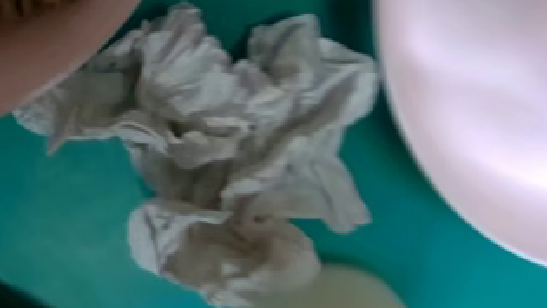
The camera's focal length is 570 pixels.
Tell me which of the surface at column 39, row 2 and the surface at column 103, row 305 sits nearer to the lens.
surface at column 39, row 2

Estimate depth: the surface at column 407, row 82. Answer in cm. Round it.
14

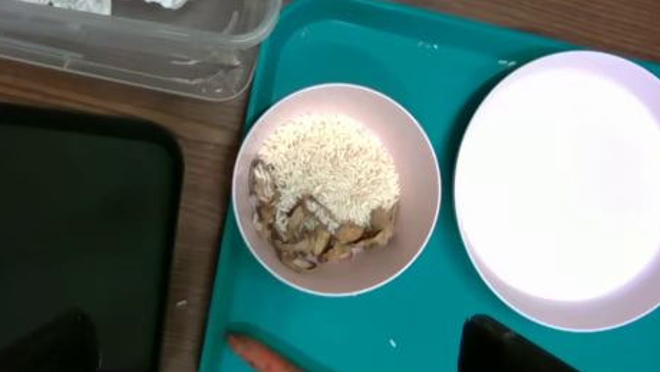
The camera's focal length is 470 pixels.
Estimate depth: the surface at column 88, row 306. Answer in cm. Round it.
28

